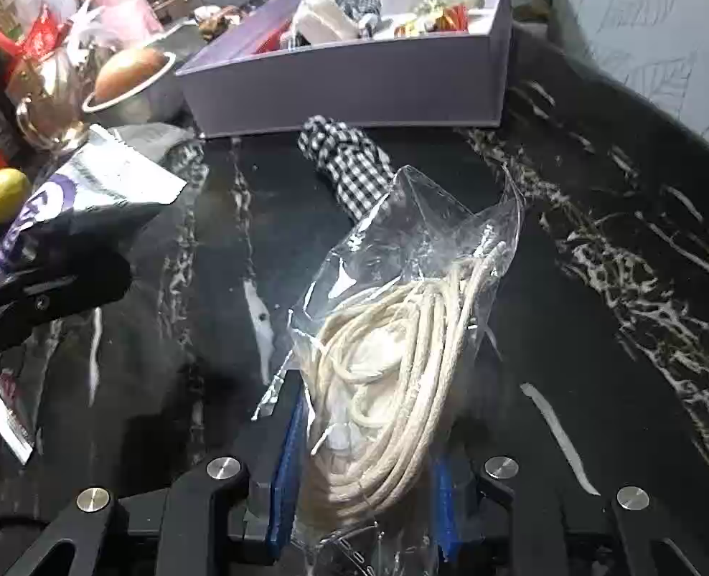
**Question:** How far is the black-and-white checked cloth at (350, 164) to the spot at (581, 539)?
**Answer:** 17.8 cm or so.

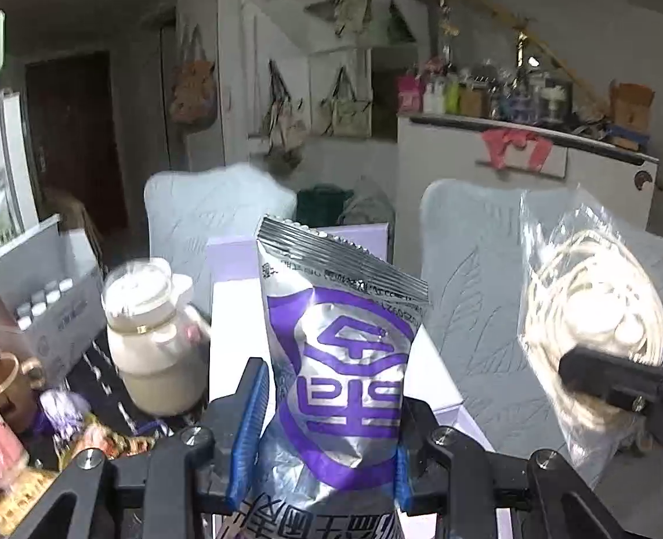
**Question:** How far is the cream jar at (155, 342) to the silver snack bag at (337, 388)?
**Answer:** 27.7 cm or so.

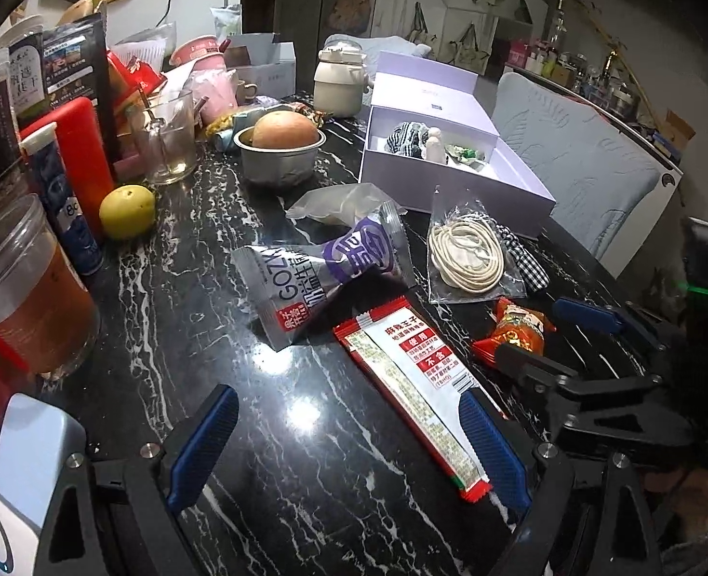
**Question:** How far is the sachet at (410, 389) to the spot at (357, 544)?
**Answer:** 9.2 cm or so.

